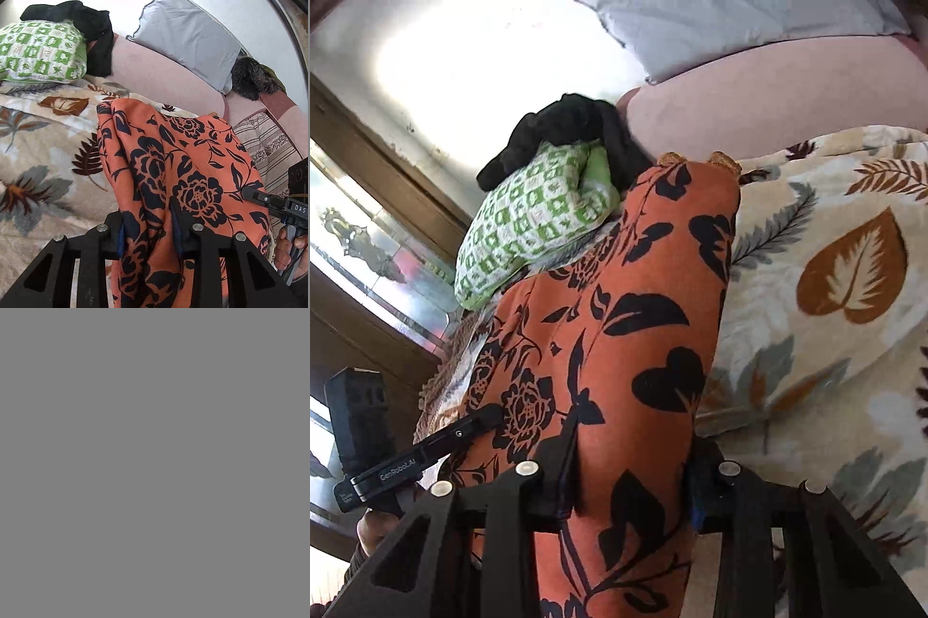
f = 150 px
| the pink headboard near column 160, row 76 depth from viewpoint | 0.51 meters |
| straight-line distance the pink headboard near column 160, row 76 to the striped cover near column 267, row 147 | 0.65 meters |
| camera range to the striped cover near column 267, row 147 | 0.62 meters |
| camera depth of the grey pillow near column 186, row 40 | 0.51 meters |
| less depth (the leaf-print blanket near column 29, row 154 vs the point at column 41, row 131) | The leaf-print blanket near column 29, row 154 |
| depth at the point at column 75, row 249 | 0.06 meters |
